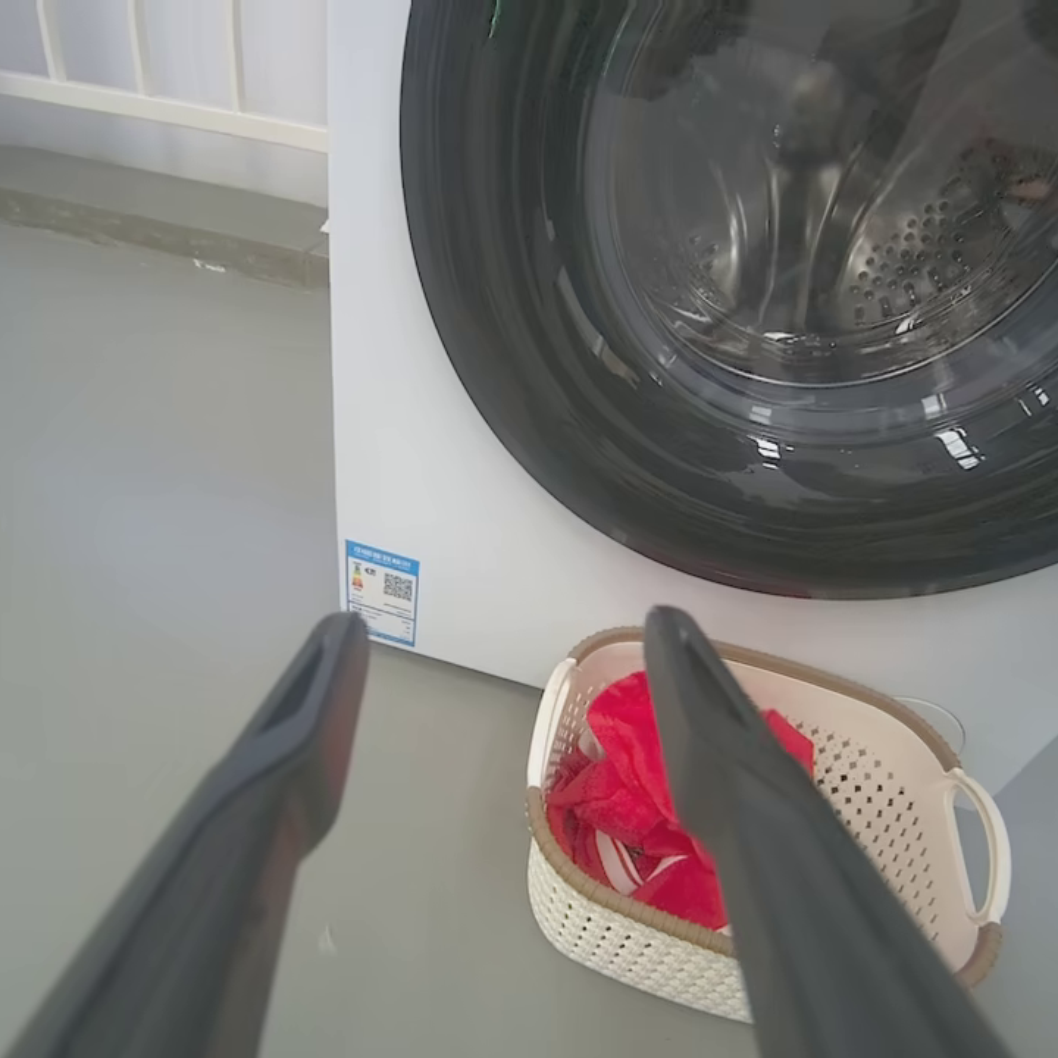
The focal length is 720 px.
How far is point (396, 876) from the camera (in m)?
0.528
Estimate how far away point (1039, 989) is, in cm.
55.0
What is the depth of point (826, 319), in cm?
46.1
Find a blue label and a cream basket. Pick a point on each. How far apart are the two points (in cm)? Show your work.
Blue label: at (381, 592), depth: about 62.4 cm
Cream basket: at (872, 794), depth: about 59.4 cm
Difference across the image: about 44.8 cm
Depth difference = 62.4 - 59.4 = 3.0 cm
Total distance = sqrt(difference across the image^2 + depth difference^2) = sqrt(44.8^2 + 3.0^2) = 44.9 cm
